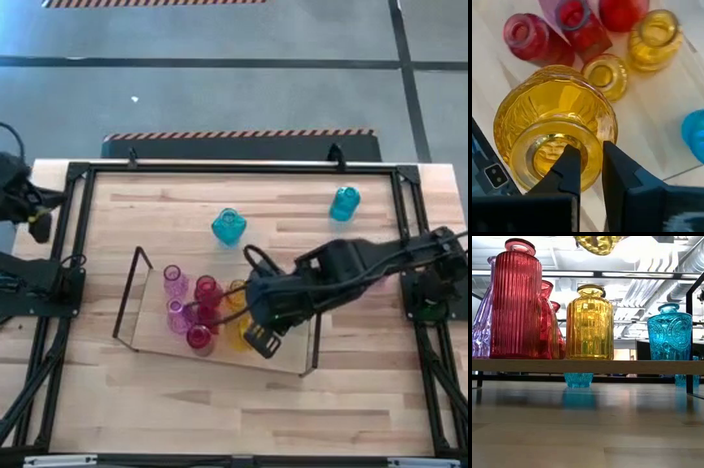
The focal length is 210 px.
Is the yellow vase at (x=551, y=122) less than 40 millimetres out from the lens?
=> No
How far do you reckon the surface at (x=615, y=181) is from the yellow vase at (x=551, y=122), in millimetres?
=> 40 millimetres
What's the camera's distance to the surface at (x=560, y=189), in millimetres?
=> 60 millimetres
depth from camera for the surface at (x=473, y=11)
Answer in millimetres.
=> 406 millimetres
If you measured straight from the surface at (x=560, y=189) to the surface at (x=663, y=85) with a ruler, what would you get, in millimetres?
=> 284 millimetres
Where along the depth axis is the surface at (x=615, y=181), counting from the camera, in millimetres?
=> 76 millimetres
